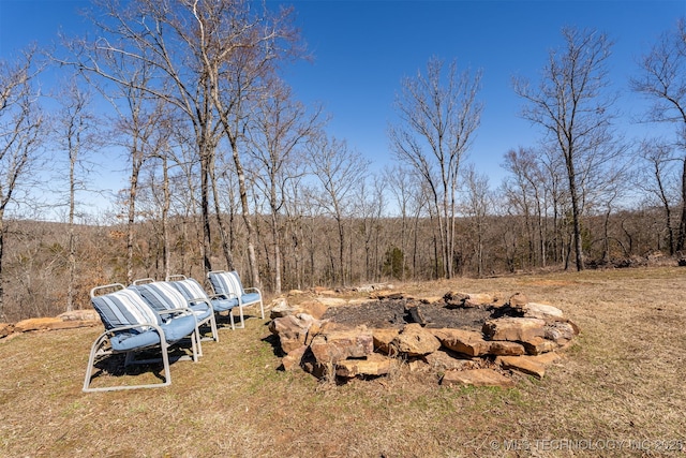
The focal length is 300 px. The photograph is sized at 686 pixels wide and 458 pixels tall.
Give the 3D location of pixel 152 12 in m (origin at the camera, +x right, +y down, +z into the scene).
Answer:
(-4.43, -5.04, 6.88)

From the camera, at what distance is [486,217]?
71.5ft

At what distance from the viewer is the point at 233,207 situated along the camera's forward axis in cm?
1697

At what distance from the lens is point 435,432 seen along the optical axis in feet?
6.43

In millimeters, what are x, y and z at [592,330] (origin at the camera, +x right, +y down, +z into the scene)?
(3011, 1230, 3574)

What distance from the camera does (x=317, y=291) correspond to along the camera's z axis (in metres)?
7.24

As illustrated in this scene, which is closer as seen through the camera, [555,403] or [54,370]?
[555,403]

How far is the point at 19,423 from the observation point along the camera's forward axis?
2240mm

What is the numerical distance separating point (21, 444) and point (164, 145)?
26.8 feet

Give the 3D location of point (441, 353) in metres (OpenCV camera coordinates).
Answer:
(0.98, 1.24, 2.95)

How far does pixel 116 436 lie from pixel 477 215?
22.6 meters

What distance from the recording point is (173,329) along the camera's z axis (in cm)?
298

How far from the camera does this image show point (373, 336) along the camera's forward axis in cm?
297

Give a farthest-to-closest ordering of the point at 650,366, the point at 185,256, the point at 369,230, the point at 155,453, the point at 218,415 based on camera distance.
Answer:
the point at 369,230
the point at 185,256
the point at 650,366
the point at 218,415
the point at 155,453

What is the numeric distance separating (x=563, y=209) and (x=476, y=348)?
18704mm

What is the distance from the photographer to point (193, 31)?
7.28m

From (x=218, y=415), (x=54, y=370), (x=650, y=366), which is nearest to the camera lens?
(x=218, y=415)

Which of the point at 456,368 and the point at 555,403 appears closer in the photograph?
the point at 555,403

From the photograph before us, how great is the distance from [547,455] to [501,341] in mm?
1307

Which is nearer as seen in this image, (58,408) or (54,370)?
(58,408)

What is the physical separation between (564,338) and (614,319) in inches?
58.8

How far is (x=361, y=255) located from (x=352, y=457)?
76.3 ft

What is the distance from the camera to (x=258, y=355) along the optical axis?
11.4ft
